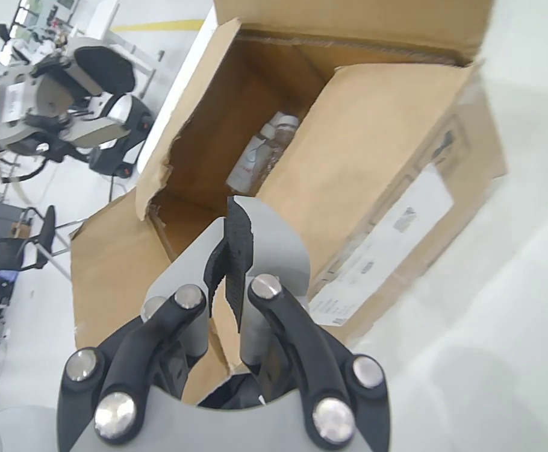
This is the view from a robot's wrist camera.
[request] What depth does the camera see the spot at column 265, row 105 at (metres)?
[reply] around 0.430 metres
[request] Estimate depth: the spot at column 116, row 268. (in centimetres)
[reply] around 29.7 centimetres
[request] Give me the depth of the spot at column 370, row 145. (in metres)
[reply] around 0.178 metres
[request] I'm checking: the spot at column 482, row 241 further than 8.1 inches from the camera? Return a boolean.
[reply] true
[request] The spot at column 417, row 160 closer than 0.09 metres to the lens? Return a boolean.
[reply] false
